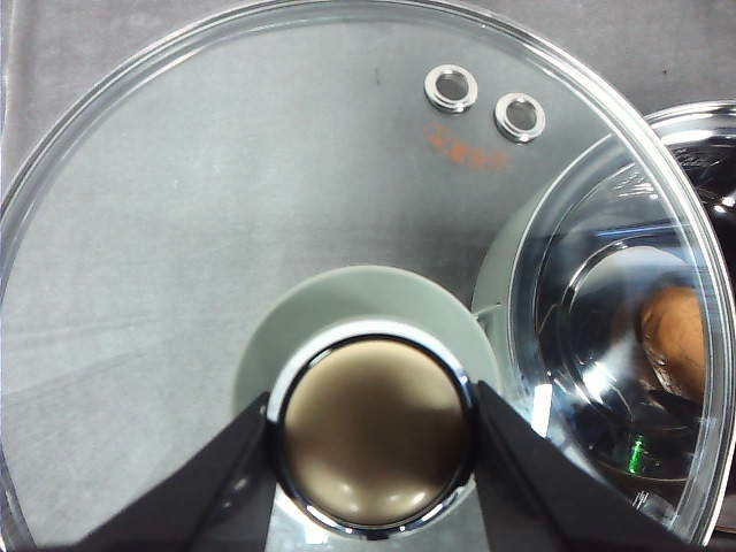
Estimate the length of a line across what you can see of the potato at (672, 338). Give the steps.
Actual span ≈ 6.6 cm
Edges: (667, 288), (678, 394)
Apparent span = √((678 − 667)² + (394 − 288)²) = 107 px
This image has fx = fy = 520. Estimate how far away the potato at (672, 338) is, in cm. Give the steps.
Depth = focal length × actual span ÷ apparent span = 520 × 6.6 ÷ 107 = 32.1 cm
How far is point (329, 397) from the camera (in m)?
0.10
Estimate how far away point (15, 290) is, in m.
0.44
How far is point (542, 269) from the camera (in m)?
0.28
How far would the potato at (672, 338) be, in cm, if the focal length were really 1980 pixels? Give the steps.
Depth = focal length × actual span ÷ apparent span = 1980 × 6.6 ÷ 107 = 122.1 cm
